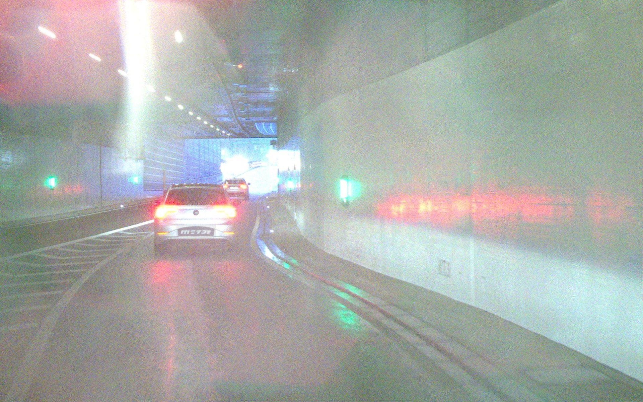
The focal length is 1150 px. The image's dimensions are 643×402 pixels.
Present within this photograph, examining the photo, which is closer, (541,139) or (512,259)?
(541,139)

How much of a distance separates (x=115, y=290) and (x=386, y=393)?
8.66 metres

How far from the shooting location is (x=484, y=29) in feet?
42.1

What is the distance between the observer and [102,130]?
5490cm

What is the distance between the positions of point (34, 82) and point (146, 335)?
30.9m

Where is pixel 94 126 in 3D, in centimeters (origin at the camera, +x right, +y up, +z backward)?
(-1036, 320, -5285)

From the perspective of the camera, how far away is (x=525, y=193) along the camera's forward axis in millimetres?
11336

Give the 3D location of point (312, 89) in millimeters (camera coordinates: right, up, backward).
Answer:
(-173, 2655, -28468)

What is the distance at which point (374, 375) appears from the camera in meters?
9.21

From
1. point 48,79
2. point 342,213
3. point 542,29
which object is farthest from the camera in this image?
point 48,79

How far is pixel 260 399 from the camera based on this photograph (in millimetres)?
8067

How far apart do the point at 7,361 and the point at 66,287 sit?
7.06 m

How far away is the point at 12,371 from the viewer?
9.21 m

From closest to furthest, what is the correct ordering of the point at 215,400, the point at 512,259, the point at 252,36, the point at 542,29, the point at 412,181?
the point at 215,400
the point at 542,29
the point at 512,259
the point at 412,181
the point at 252,36

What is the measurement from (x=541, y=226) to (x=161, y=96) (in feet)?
123

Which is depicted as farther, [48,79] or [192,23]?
[48,79]

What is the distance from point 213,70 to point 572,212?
28.6 m

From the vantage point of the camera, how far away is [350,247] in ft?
70.4

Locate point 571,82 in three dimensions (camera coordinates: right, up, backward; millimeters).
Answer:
(2177, 982, -9899)

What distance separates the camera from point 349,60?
2096 cm

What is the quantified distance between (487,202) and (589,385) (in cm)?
429

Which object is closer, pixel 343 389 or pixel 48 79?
pixel 343 389

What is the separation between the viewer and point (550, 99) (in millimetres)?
10415
